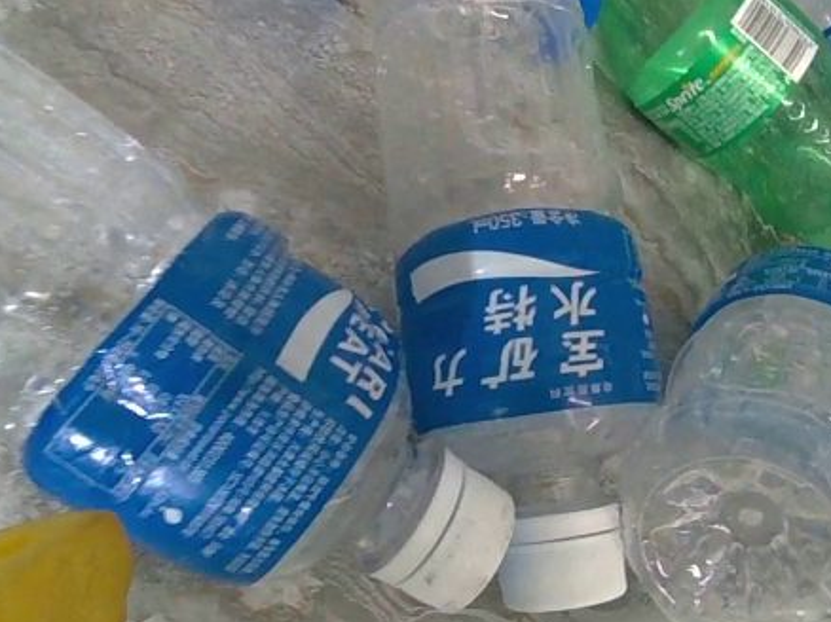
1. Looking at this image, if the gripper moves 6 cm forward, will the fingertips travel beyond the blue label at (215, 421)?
yes
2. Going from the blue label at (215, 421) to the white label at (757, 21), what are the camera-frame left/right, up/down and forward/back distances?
right: 13.4 cm, up: 10.6 cm and forward: 11.6 cm
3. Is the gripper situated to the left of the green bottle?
yes
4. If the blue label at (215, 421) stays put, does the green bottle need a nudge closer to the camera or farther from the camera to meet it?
closer
